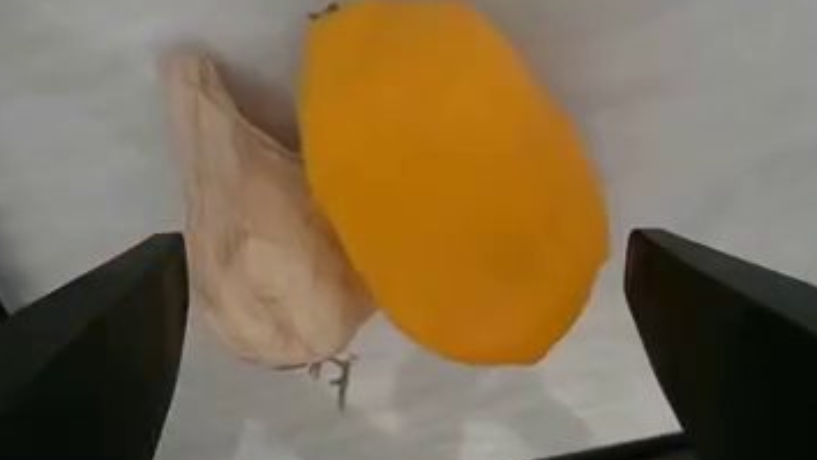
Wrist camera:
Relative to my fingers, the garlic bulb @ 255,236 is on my left.
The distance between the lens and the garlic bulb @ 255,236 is 6 inches.
